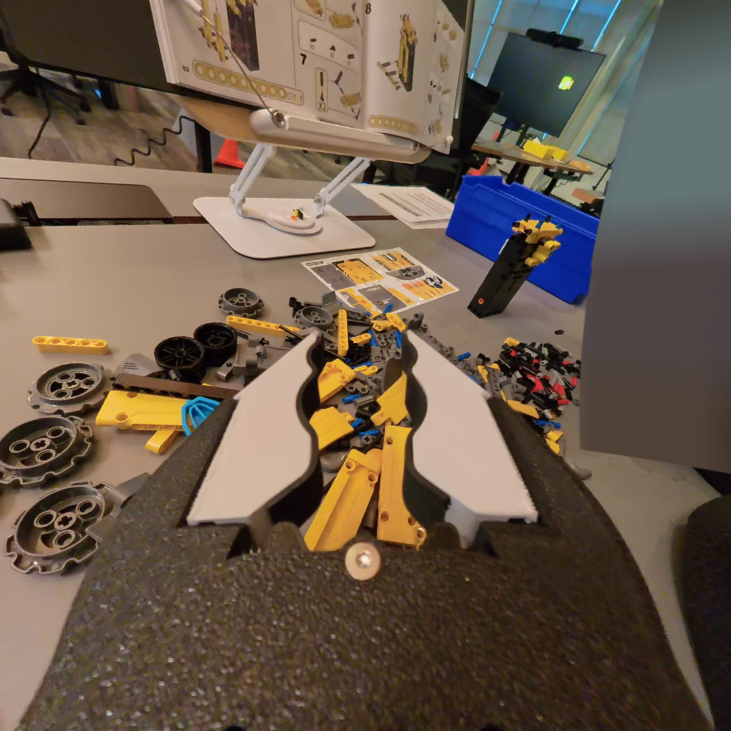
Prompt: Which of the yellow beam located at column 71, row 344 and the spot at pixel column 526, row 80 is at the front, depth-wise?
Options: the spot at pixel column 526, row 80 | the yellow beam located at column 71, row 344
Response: the yellow beam located at column 71, row 344

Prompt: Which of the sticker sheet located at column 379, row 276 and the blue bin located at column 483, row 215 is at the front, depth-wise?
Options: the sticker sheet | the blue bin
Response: the sticker sheet

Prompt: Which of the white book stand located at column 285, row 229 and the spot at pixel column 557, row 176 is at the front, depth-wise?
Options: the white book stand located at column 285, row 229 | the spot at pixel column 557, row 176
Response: the white book stand located at column 285, row 229

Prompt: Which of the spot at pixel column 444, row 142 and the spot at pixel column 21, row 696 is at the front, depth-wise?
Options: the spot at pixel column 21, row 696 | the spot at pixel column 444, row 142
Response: the spot at pixel column 21, row 696

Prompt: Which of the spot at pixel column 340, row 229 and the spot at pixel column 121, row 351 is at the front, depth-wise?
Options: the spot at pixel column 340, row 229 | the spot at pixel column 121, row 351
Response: the spot at pixel column 121, row 351

